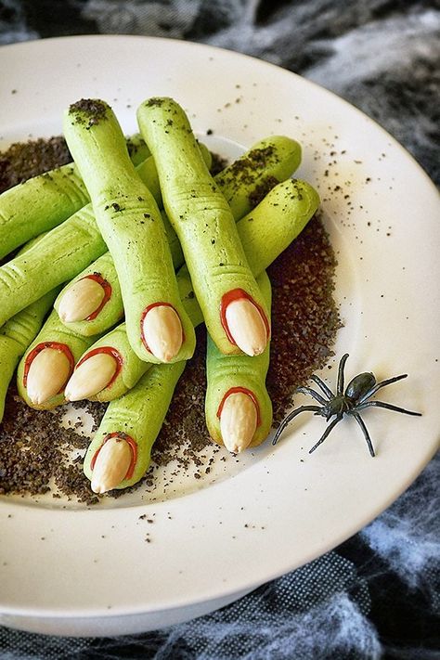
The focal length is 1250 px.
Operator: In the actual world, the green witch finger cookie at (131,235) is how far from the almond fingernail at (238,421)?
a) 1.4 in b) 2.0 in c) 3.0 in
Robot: c
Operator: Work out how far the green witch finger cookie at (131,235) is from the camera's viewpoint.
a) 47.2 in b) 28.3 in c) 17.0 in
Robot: c
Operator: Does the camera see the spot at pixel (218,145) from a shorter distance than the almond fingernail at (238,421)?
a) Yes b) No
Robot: b
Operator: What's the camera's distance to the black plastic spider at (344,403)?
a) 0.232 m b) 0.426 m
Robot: b
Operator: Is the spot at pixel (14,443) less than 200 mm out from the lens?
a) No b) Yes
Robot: a
